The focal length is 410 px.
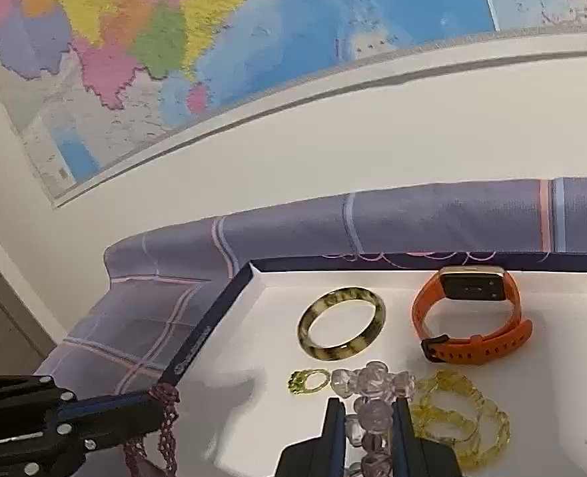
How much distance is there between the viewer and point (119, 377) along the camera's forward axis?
1.191 feet

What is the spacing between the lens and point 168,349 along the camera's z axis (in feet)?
1.197

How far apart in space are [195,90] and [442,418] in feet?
1.189

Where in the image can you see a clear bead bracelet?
[370,412]

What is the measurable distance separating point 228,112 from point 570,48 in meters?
0.298

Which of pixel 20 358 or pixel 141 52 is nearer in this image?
pixel 141 52

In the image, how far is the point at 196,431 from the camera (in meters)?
0.260

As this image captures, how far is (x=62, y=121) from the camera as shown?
1.796ft

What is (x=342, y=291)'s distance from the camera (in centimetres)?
29.6

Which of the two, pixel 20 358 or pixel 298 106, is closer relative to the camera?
pixel 298 106

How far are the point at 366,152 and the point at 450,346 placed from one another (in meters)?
0.190

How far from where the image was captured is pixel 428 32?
0.250 metres

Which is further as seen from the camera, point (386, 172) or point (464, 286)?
point (386, 172)

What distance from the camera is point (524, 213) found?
0.261 m

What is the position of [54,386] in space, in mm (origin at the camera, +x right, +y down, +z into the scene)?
(-139, 74, 192)

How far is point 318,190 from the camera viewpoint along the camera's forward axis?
388mm

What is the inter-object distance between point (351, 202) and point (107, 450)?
302 mm

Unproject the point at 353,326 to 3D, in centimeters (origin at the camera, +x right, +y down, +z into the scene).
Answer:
(4.0, 6.0, 27.1)
